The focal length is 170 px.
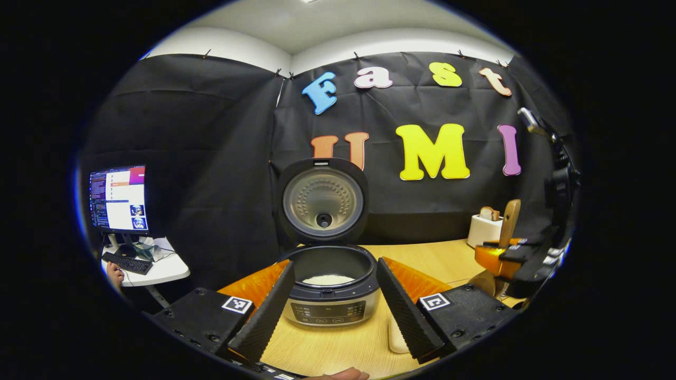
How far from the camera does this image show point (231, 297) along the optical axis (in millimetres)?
62

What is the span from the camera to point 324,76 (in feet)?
2.67

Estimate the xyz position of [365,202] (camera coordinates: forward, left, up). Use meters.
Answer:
(0.373, -0.063, -0.030)

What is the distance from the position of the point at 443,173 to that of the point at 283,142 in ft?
2.76

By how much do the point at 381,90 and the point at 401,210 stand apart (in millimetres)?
682

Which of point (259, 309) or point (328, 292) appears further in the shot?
point (328, 292)

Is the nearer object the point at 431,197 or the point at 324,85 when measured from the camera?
the point at 431,197

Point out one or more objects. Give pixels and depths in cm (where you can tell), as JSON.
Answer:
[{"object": "rice cooker", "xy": [330, 304], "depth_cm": 18.4}, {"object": "spoon", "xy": [509, 221]}, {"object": "monitor", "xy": [118, 199]}]

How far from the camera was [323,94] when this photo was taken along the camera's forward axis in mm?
819

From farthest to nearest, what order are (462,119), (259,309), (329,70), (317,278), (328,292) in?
(329,70) > (462,119) > (317,278) > (328,292) > (259,309)

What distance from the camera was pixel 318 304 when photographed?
18.4 centimetres

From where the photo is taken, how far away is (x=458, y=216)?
58.9 cm

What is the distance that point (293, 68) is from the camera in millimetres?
938

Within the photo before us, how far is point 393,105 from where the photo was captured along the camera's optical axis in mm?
669

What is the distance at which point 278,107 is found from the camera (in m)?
0.93

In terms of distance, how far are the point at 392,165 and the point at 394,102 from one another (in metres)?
0.36

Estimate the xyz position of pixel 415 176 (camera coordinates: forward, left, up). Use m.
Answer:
(0.656, -0.335, 0.071)

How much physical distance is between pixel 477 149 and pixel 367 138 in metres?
0.52
